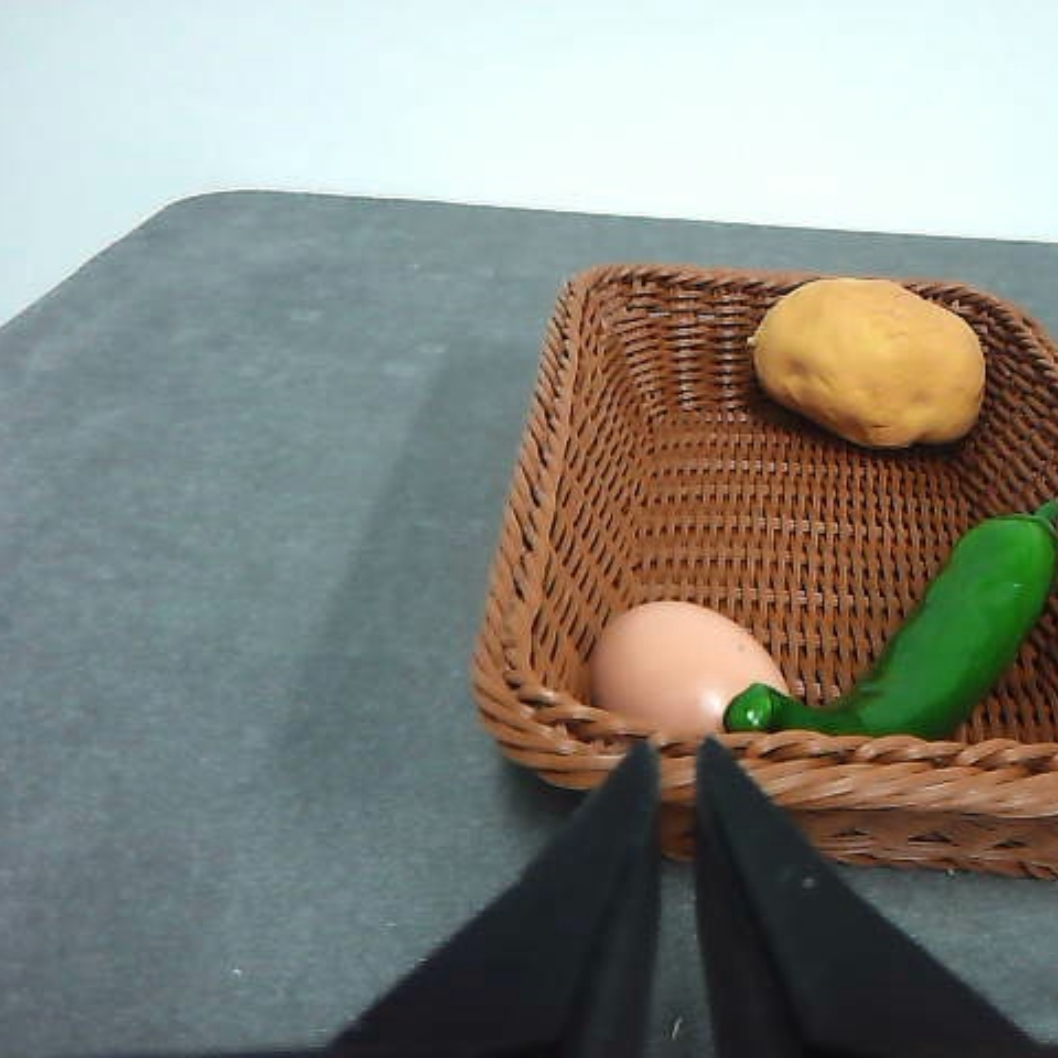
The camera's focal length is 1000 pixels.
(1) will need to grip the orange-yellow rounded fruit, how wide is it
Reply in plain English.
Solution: A gripper closing on the orange-yellow rounded fruit needs an opening of about 6 centimeters.
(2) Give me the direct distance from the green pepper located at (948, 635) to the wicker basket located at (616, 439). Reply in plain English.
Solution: Measured point to point, the green pepper and the wicker basket are 15 centimeters apart.
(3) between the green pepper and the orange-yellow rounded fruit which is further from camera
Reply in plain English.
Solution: Between the green pepper and the orange-yellow rounded fruit, the object deeper in the scene is the orange-yellow rounded fruit.
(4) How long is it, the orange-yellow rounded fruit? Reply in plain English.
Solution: The maximum extent of the orange-yellow rounded fruit is roughly 9 centimeters.
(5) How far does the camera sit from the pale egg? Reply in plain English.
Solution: The pale egg is at a depth of 24 centimeters.
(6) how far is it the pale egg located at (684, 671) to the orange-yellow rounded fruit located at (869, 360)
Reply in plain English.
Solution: The distance from the pale egg to the orange-yellow rounded fruit is 18 centimeters.
